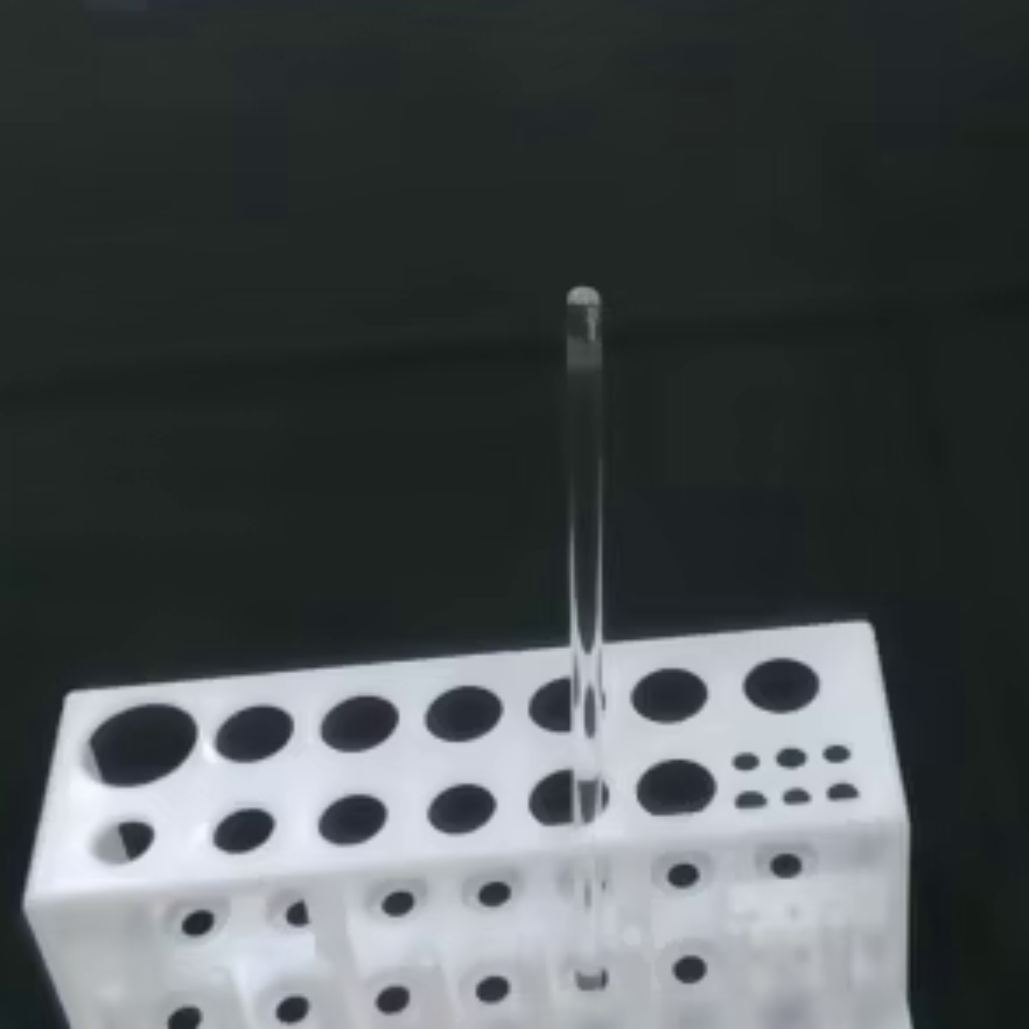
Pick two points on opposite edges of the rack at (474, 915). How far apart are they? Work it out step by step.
Real span ≈ 22.5 cm
Edge pixels: (39, 942), (904, 867)
Apparent span = √((904 − 39)² + (942 − 867)²) = 868 px
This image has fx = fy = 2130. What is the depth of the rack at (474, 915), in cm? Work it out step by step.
Distance from the camera = focal length × real span ÷ apparent span = 2130 × 22.5 ÷ 868 = 55.2 cm
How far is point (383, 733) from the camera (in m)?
0.601
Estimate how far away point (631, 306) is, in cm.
86.5
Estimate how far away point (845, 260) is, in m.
0.887
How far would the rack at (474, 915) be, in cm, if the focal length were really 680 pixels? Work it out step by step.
Distance from the camera = focal length × real span ÷ apparent span = 680 × 22.5 ÷ 868 = 17.6 cm
